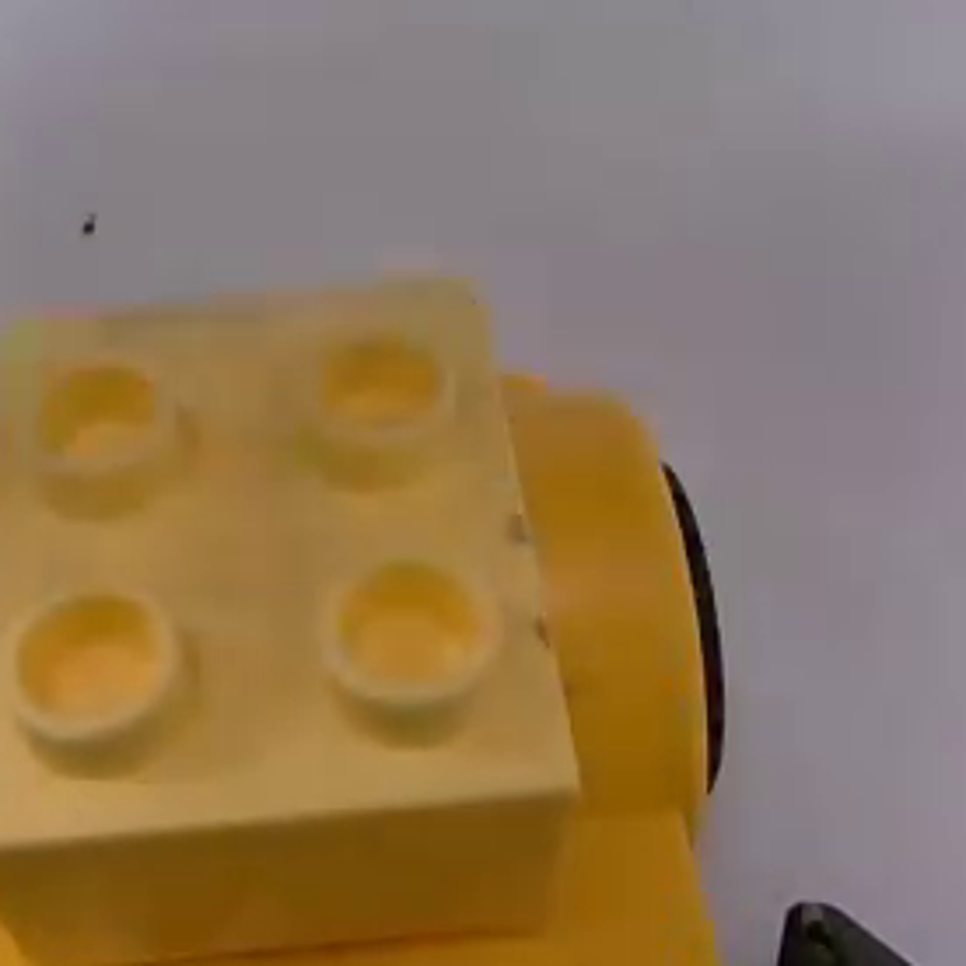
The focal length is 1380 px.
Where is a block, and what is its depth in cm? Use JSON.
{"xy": [264, 719], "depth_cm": 7.4}
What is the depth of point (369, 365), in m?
0.087
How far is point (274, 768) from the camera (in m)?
0.072
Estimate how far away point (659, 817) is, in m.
0.089
